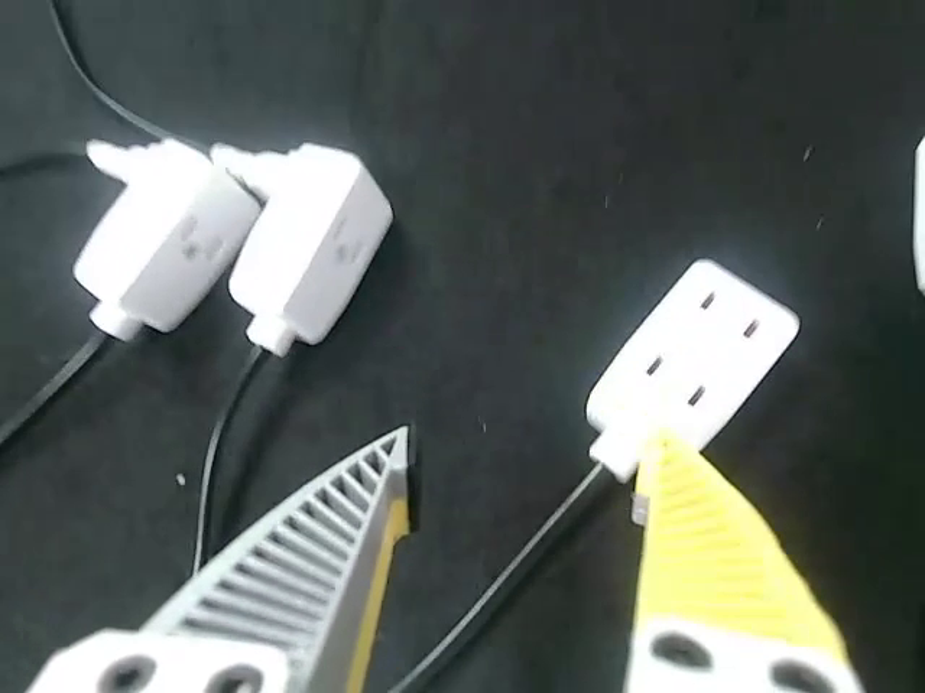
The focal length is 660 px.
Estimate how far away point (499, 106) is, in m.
0.213
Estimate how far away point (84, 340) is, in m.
0.206
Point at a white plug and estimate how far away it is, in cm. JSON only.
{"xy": [168, 237], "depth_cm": 18.4}
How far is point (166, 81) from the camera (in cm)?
23.2
